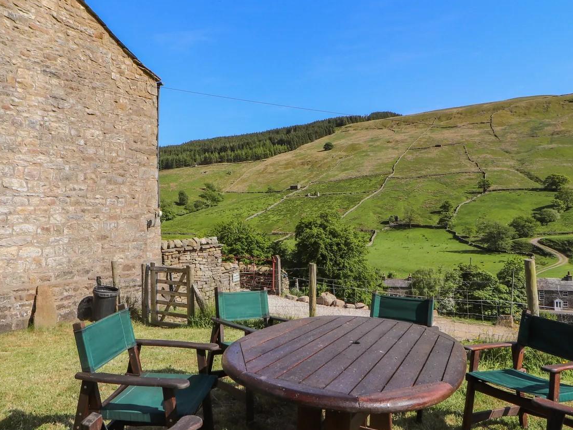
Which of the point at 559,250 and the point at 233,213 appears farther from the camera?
the point at 233,213

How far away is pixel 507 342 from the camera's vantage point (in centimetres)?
334

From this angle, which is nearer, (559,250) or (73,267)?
(73,267)

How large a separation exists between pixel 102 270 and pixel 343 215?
40.2 m

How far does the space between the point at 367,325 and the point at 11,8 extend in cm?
757

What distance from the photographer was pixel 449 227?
41550 mm

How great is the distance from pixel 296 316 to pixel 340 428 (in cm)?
689

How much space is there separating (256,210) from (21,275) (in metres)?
45.0

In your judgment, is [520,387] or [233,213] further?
[233,213]

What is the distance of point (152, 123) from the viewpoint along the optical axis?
29.9ft

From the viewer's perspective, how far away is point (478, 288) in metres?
23.8

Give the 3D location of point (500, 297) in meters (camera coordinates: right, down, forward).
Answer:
(10.77, 4.19, 20.27)

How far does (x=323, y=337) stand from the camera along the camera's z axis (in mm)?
2862

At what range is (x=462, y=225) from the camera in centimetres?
4204

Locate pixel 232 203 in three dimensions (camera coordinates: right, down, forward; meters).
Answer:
(-7.92, -1.58, 59.48)

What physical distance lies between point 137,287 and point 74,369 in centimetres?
421

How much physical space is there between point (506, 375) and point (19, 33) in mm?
8373

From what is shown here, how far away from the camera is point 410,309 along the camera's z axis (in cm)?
397

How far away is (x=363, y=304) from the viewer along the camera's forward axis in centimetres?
1516

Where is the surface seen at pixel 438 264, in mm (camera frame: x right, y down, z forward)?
(11735, 3859, 31260)

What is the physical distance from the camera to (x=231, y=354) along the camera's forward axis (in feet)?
7.83

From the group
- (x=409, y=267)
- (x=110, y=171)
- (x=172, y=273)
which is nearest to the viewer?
(x=110, y=171)

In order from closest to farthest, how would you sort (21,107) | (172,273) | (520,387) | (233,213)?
(520,387) < (21,107) < (172,273) < (233,213)
